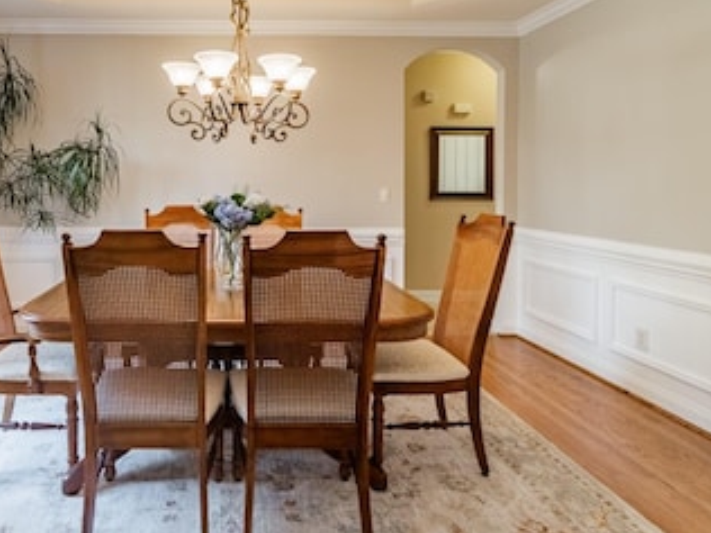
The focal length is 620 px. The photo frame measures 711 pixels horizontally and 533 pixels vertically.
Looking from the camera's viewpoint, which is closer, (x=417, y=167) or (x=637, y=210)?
(x=637, y=210)

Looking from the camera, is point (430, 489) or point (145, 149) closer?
point (430, 489)

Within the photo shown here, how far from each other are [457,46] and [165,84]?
7.68 ft

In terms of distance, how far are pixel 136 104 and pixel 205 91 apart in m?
2.11

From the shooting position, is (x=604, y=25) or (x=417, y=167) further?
(x=417, y=167)

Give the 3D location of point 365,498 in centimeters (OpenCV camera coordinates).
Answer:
(1, 74, 217)

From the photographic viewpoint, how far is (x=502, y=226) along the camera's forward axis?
9.10 ft

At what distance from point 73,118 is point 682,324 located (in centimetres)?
416

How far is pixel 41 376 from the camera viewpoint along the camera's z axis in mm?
2298

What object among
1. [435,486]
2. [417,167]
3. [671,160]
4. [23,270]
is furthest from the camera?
[417,167]

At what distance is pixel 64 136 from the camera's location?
14.5 ft

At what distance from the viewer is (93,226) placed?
15.1 feet

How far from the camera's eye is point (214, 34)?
178 inches

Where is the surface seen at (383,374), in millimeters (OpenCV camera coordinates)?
(84, 418, 2635)

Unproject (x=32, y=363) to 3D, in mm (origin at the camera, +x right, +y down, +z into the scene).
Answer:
(-1253, 378, 2256)

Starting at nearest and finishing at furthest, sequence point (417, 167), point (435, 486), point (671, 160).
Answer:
point (435, 486), point (671, 160), point (417, 167)

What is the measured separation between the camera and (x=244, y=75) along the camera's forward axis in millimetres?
2971

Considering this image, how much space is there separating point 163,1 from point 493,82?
376 centimetres

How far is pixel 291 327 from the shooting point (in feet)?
6.52

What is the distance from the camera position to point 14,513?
2230 mm

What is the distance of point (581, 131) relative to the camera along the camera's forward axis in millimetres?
4426

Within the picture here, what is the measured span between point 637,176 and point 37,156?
3.99 m

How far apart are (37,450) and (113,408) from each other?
108cm
